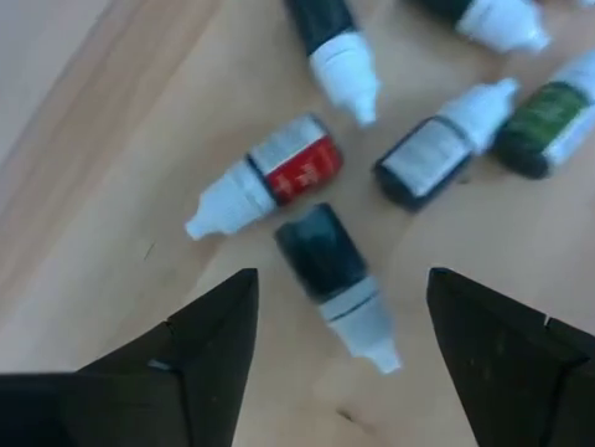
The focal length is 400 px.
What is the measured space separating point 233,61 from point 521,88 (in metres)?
0.093

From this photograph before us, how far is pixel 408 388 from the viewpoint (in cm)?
11.8

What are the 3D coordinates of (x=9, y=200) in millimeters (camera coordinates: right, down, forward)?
(-91, -7, 131)

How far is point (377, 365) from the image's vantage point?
0.109 metres

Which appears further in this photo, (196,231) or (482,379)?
(196,231)

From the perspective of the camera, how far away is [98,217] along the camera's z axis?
0.422 ft

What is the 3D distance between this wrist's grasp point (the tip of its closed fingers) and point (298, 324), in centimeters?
2.3

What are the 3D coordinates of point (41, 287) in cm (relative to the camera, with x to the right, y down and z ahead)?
(-7.9, 2.0, 12.7)

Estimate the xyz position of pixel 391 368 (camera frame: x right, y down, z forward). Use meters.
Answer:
(0.026, 0.039, 0.109)

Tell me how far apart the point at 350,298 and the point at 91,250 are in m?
0.082

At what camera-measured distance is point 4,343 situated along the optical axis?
4.94 inches

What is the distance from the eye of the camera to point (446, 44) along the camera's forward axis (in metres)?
0.129

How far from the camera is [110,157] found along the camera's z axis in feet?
0.429

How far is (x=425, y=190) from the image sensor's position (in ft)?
0.357

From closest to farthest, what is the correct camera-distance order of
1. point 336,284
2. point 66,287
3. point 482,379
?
1. point 482,379
2. point 336,284
3. point 66,287

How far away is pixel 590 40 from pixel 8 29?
0.634 ft

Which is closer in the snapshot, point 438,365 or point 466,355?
point 466,355

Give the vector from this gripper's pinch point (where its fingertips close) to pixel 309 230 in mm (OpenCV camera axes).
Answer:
(-12, -17, 0)

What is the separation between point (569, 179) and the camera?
0.122 meters

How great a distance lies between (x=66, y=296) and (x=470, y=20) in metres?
0.149

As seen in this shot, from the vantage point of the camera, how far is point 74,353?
0.124m

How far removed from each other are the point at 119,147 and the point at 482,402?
12.4cm

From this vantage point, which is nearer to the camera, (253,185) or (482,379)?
(482,379)

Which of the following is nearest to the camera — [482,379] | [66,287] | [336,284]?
[482,379]

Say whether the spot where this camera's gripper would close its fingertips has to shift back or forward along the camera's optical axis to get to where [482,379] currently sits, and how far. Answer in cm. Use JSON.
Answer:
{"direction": "back", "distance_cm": 2.6}

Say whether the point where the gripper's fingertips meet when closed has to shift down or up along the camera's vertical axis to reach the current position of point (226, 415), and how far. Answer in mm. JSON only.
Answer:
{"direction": "down", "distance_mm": 18}
